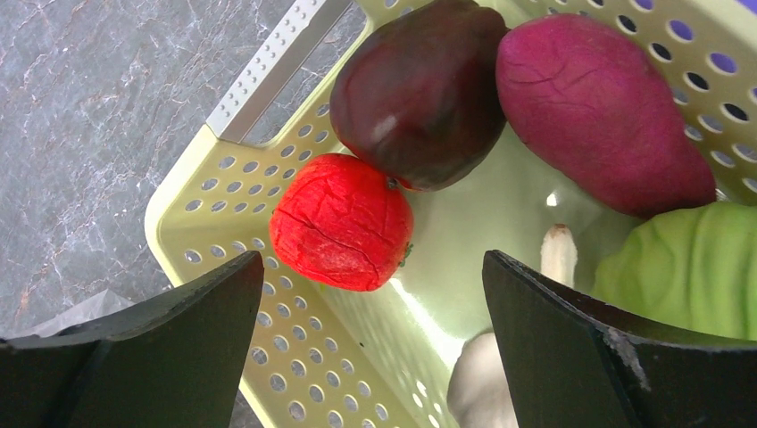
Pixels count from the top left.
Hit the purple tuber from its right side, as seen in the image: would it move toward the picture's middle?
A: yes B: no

A

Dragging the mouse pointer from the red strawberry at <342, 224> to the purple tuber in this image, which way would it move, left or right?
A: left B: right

B

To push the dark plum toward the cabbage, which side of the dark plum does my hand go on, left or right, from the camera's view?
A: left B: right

A

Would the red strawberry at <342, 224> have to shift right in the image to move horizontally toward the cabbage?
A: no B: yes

B

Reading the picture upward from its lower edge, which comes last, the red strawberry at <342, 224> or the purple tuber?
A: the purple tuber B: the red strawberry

A

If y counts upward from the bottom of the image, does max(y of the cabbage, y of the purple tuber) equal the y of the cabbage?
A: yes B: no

B

